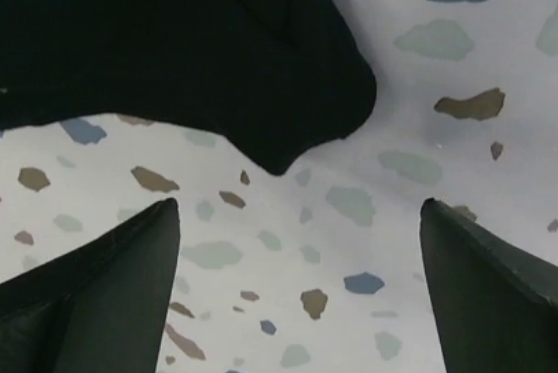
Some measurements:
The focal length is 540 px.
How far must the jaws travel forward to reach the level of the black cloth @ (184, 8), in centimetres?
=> 3.6 centimetres
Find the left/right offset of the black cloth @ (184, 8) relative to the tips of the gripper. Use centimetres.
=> left by 3.0 centimetres
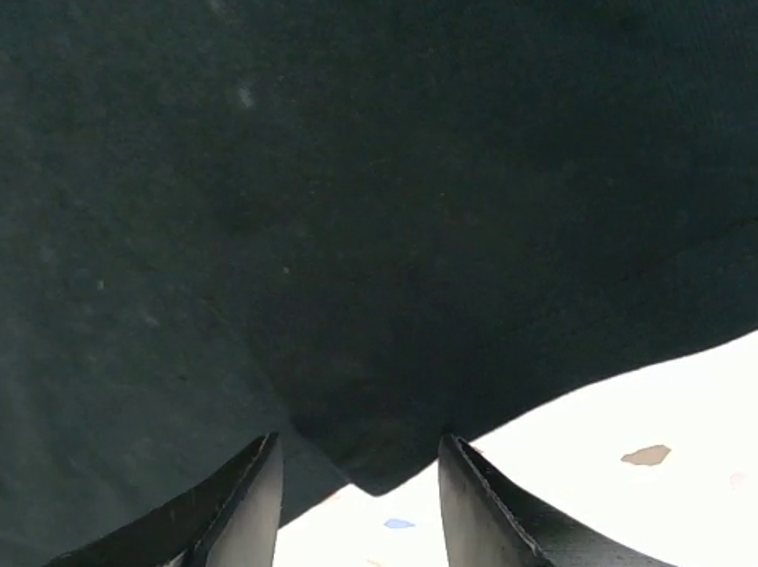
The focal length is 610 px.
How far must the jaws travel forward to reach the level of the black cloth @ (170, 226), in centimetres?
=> 2.5 centimetres
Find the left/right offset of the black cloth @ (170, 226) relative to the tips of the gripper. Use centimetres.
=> left by 4.0 centimetres
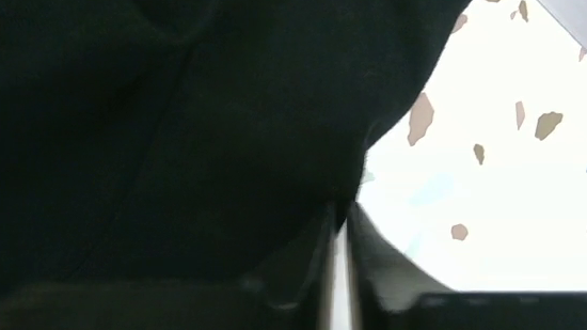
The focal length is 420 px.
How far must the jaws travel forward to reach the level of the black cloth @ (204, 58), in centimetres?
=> 2.0 centimetres
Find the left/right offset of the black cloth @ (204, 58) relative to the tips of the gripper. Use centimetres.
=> left by 3.9 centimetres
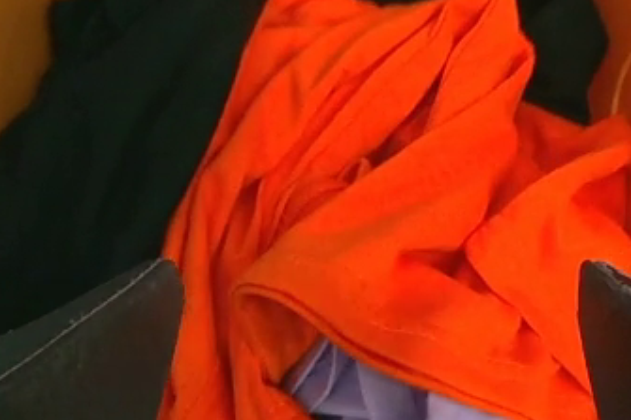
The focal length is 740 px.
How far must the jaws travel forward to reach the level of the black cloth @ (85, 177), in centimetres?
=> 8.0 centimetres
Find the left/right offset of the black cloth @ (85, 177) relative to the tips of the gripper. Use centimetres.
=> left by 10.4 centimetres
